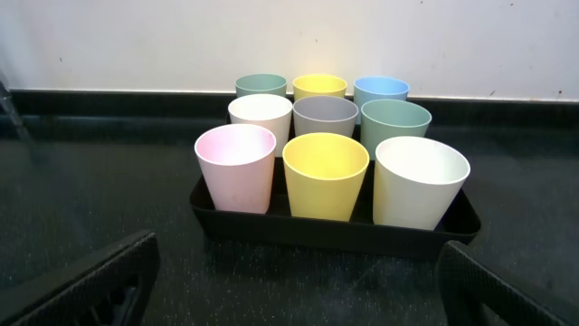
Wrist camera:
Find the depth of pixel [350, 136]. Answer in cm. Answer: 38.3 cm
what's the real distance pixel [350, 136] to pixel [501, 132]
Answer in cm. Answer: 32.2 cm
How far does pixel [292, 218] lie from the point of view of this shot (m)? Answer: 0.275 m
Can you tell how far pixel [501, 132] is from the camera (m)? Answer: 0.510 m
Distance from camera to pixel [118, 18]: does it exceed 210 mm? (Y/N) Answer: Y
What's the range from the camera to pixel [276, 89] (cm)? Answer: 46.3 cm
